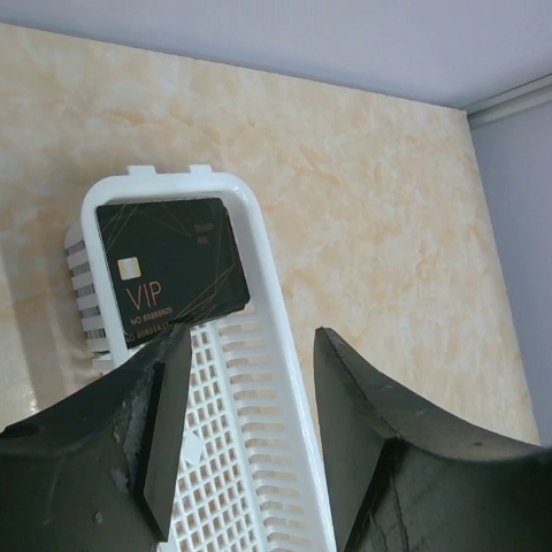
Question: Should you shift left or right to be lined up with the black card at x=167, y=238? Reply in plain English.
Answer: Looks like left.

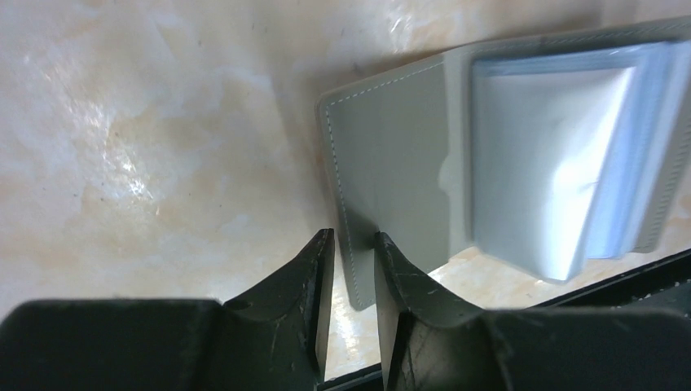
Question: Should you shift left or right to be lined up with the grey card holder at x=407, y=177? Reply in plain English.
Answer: Looks like right.

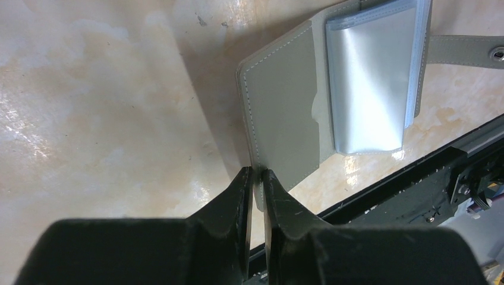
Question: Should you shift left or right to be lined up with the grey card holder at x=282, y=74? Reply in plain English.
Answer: Looks like right.

